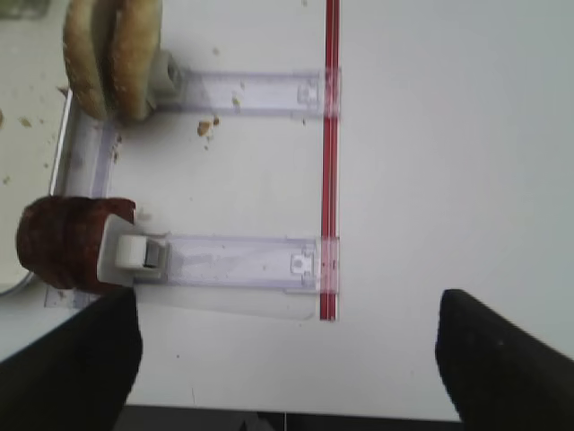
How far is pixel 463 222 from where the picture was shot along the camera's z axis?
299mm

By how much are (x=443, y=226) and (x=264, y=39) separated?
197 millimetres

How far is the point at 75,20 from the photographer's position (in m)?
0.241

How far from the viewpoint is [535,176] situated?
1.007 ft

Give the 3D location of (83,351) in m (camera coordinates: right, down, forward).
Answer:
(-0.042, 0.031, 0.090)

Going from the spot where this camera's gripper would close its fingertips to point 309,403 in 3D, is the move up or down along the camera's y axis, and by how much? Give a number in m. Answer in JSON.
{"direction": "down", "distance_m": 0.092}

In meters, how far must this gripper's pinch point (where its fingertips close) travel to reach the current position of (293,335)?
0.172

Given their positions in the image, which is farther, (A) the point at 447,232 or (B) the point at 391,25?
(B) the point at 391,25

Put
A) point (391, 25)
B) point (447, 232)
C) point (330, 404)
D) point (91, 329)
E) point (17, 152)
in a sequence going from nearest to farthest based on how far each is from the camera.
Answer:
point (91, 329)
point (330, 404)
point (447, 232)
point (17, 152)
point (391, 25)

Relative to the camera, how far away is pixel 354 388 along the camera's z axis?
274mm

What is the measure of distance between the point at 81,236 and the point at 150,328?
0.079m

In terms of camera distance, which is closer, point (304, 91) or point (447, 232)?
point (447, 232)

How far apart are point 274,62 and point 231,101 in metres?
0.046

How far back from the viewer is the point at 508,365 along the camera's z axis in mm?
85

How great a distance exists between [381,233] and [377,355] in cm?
7.9

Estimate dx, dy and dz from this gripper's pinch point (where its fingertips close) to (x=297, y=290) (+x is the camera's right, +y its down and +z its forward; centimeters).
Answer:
(0.5, 2.6, 17.0)

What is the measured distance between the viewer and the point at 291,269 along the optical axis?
0.293 m

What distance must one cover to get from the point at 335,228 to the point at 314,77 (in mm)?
118

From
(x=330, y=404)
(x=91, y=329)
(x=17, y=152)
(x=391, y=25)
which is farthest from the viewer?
(x=391, y=25)

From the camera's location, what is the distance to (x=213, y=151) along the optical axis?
0.319 m

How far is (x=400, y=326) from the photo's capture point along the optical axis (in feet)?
0.927

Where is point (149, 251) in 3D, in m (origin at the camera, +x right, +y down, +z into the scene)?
(-0.085, 0.030, 0.265)

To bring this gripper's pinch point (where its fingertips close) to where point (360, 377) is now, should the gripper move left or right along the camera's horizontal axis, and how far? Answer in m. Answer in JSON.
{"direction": "right", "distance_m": 0.044}

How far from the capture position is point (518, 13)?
1.134 ft

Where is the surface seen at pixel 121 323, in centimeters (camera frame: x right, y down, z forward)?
(-4.1, 2.9, 10.6)

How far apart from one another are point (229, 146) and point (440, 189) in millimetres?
153
